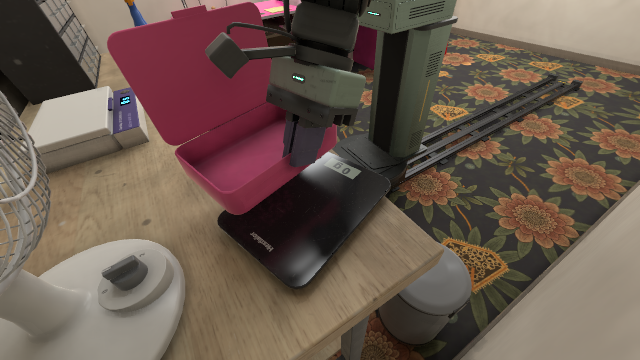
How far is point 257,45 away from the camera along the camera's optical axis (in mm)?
352

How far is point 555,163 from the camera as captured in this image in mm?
1633

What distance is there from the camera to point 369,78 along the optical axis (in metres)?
2.781

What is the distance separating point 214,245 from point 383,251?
227mm

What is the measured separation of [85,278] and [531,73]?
11.868ft

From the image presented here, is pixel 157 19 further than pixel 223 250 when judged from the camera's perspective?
Yes

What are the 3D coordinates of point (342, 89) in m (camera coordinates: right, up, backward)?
(0.022, 0.087, -0.240)

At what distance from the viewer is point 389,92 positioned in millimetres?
1204

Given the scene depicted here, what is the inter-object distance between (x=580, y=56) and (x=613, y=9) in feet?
1.416

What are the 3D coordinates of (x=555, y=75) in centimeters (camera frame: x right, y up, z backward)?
(226.7, 100.6, -241.7)

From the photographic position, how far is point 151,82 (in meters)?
0.278

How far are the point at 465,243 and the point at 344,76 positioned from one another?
1.312 metres

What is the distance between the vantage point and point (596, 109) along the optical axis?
2.060 metres

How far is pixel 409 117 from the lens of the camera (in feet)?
3.944

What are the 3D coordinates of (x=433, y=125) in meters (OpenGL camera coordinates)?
(0.920, 0.442, -2.036)

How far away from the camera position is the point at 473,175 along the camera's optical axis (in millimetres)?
1599

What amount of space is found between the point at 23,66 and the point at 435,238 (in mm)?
1631

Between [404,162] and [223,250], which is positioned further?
[404,162]

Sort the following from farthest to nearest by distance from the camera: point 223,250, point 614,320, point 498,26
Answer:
point 498,26 → point 223,250 → point 614,320

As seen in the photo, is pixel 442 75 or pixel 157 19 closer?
pixel 157 19

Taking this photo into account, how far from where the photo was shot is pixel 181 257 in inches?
13.13

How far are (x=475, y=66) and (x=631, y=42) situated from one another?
1302 mm

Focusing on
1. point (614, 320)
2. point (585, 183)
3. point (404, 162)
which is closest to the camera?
point (614, 320)
